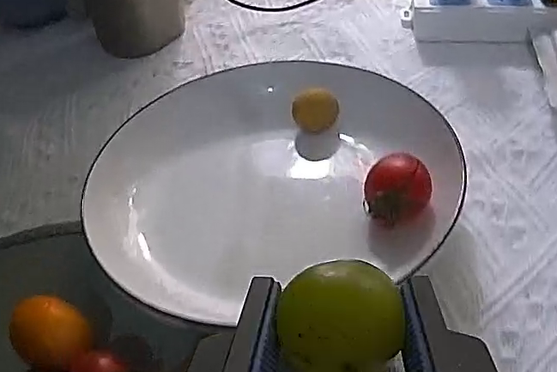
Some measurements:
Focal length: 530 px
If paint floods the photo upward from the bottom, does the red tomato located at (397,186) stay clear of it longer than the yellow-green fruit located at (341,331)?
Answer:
yes
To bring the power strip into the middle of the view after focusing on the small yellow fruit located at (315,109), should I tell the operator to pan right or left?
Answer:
right
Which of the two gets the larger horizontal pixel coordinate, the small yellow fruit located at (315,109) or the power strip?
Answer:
the power strip
